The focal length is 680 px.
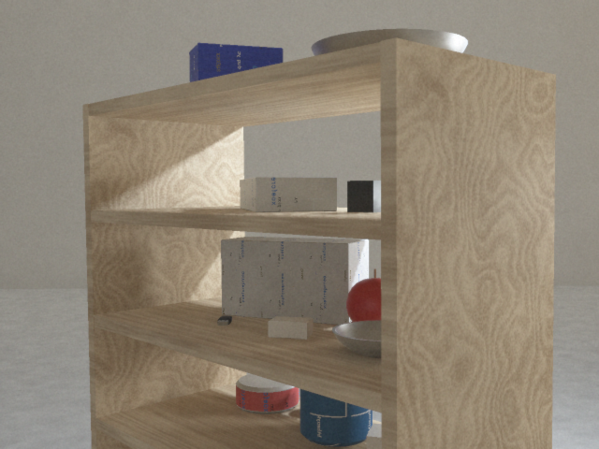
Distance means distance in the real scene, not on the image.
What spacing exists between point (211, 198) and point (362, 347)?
0.442 metres

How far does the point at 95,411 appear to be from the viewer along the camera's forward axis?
2.875 ft

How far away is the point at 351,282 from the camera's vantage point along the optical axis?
78.9cm

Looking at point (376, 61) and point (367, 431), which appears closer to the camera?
point (376, 61)

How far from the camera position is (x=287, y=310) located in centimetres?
82.0

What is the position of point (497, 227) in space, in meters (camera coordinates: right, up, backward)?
(0.175, -0.003, -0.603)

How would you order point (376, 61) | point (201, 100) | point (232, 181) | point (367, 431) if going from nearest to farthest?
point (376, 61) → point (201, 100) → point (367, 431) → point (232, 181)

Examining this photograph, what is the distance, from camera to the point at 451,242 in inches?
21.86

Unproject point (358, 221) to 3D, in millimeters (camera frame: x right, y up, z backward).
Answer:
(47, 3, -533)

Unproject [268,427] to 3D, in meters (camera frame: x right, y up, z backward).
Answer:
(-0.039, -0.249, -0.838)

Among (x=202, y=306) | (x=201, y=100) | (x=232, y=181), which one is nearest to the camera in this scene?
(x=201, y=100)

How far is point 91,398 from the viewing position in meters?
0.884

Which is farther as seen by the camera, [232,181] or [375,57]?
[232,181]

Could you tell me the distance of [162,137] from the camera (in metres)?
0.931

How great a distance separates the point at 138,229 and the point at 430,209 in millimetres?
493

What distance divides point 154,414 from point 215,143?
387mm

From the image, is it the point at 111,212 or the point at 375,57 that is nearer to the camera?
the point at 375,57

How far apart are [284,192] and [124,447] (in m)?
0.435

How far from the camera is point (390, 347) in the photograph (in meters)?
0.515

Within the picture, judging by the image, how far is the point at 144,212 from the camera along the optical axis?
0.768 metres

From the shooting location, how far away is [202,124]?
976 mm

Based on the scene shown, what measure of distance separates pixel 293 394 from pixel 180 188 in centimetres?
32.2

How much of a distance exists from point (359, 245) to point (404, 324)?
29.9 cm
